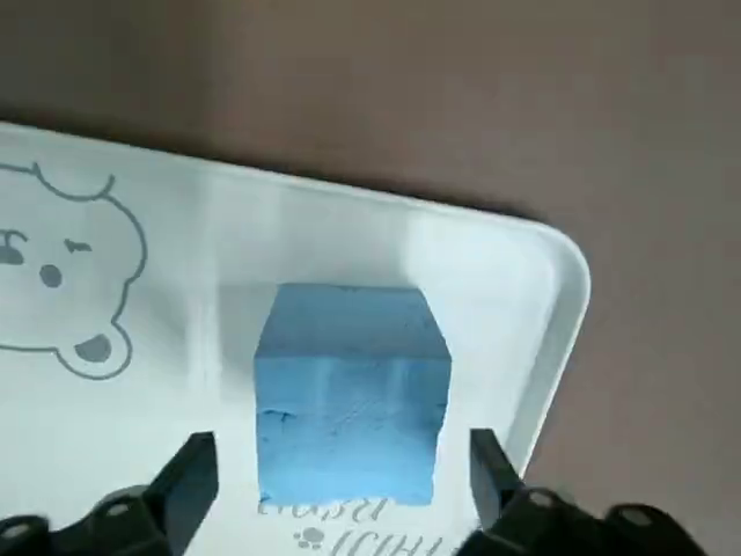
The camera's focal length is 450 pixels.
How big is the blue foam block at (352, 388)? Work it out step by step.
Physical span ≈ 8.8 cm
Opposite edges: (352, 286), (352, 499)
Span in pixels = 499 − 286 = 213 px
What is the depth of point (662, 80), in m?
0.184
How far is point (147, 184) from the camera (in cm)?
18.6
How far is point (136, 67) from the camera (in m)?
0.169
